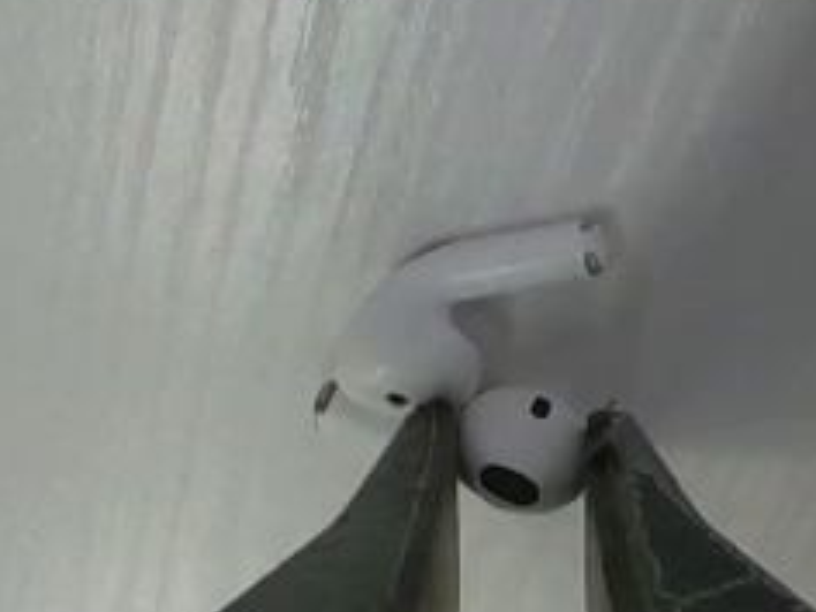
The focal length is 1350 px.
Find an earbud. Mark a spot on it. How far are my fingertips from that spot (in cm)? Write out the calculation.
Where the fingertips would meet: pixel (526, 437), depth ≈ 14.9 cm
Earbud: pixel (523, 437), depth ≈ 14.3 cm
Ahead = object depth - fingertip depth = 14.3 - 14.9 = -0.6 cm
Right of the fingertips ≈ 0.0 cm
Down from the fingertips ≈ -0.1 cm
Straight-line distance = √(ahead² + right² + down²) = √((-0.6)² + 0.0² + (-0.1)²) = 0.6 cm
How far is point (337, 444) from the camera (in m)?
0.162
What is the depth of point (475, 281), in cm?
14.8
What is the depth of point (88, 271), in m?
0.158
